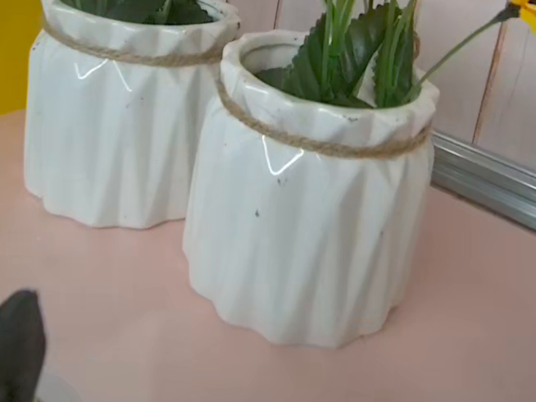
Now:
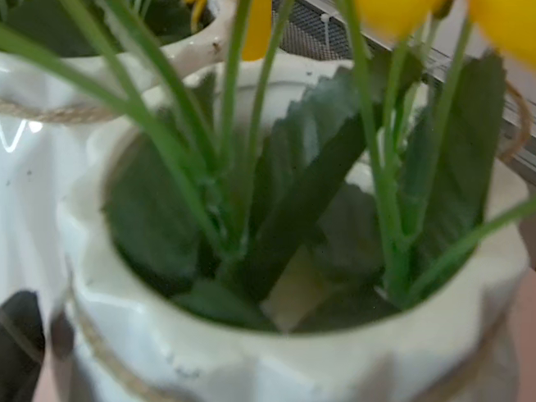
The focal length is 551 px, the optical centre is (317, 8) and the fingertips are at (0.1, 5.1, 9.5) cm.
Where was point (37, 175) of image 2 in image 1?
[146, 103]
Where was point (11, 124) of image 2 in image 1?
[127, 69]
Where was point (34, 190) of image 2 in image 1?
[144, 114]
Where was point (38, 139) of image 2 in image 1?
[147, 79]
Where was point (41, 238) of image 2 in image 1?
[142, 155]
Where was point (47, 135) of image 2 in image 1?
[153, 76]
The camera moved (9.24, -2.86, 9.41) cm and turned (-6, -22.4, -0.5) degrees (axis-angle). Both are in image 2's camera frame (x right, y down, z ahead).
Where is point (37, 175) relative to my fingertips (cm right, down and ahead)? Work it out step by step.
Match in image 1: (146, 103)
Lens distortion: small
With the camera's turn undone = (146, 103) rotated by (6, 22.4, 0.5) degrees = (367, 41)
Parallax in x = 367 - 37 = 330 px
Pixels from centre = 367 - 317 = 50 px
Depth = (focal length × move right - pixels from centre × move ahead) / parallax = (551 × 9.24 - 50 × 9.41) / 330 = (5091.24 - 470.5) / 330 = 4620.74 / 330 = 14.0 cm
Right of the camera ≈ -7.1 cm
Down from the camera ≈ 4.0 cm
Offset = (right, down, depth) - fingertips = (-7.1, 4.0, 14.0) - (0.1, 5.1, 9.5) = (-7.2, -1.1, 4.5) cm
If I closed now, would that point be between the fingertips? no
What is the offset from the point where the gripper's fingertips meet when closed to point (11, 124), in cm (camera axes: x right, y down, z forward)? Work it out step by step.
Match in image 1: (127, 69)
Lens distortion: small
With the camera's turn undone = (127, 69) rotated by (6, 22.4, 0.5) degrees = (350, 8)
Parallax in x = 350 - 11 = 339 px
Pixels from centre = 350 - 317 = 33 px
Depth = (focal length × move right - pixels from centre × move ahead) / parallax = (551 × 9.24 - 33 × 9.41) / 339 = (5091.24 - 310.53) / 339 = 4780.71 / 339 = 14.1 cm
Right of the camera ≈ -7.8 cm
Down from the camera ≈ 2.8 cm
Offset = (right, down, depth) - fingertips = (-7.8, 2.8, 14.1) - (0.1, 5.1, 9.5) = (-7.9, -2.3, 4.6) cm
If I closed now, would that point be between the fingertips? no
